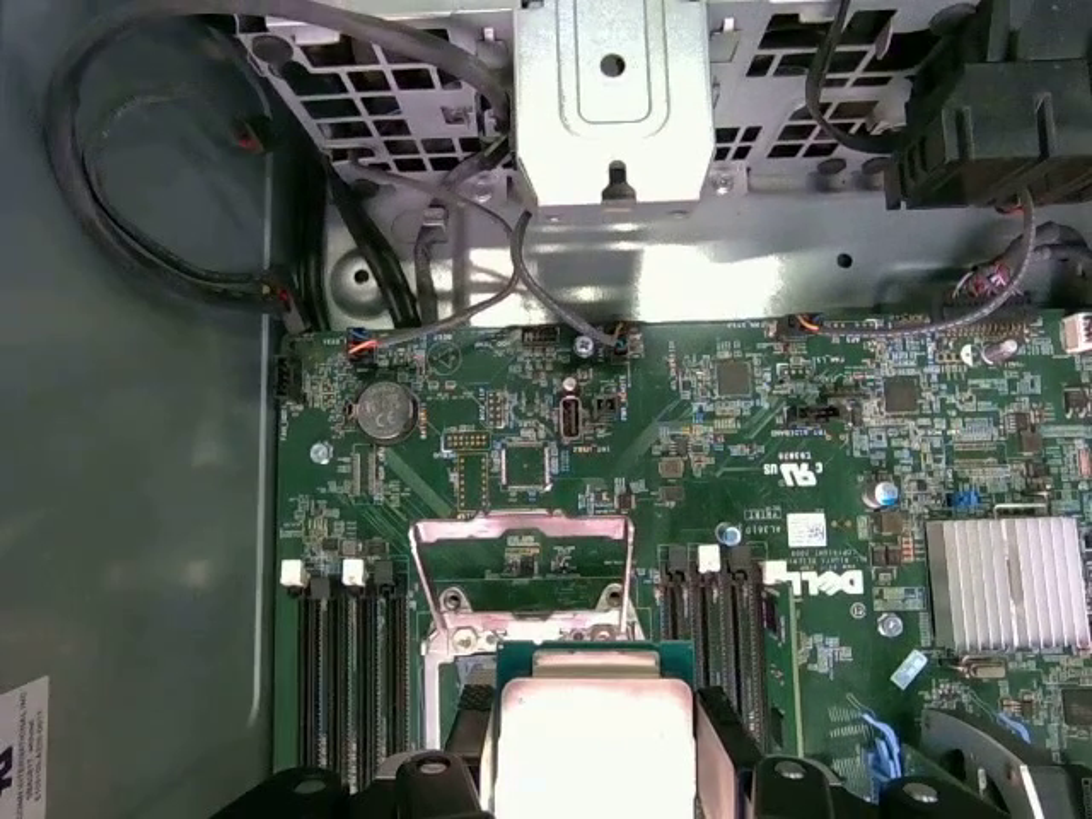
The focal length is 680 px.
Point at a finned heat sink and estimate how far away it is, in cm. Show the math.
Position in the image: (1009, 586)
Opposite edges: (1006, 519), (1011, 649)
Size in pixels = √((1011 − 1006)² + (649 − 519)²) = 130 px
Physical size ≈ 4.2 cm
Distance = focal length × physical size / size in pixels = 680 × 4.2 / 130 = 22.0 cm
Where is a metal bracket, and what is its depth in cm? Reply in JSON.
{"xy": [611, 101], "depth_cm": 16.4}
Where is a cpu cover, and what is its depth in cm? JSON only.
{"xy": [512, 528], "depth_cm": 22.5}
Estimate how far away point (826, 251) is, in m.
0.256
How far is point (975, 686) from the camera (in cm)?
22.5
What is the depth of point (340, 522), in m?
0.237
